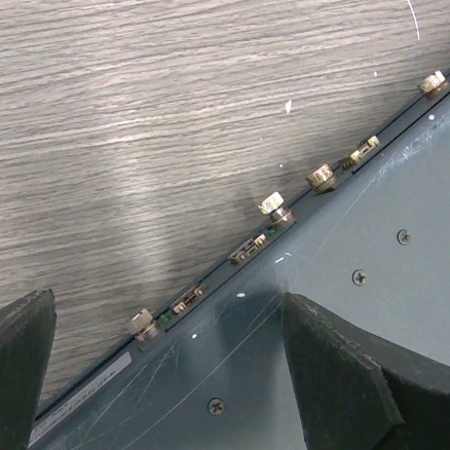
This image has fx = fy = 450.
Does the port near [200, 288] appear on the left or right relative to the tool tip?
right
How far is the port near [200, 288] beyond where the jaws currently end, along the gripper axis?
0.5 in
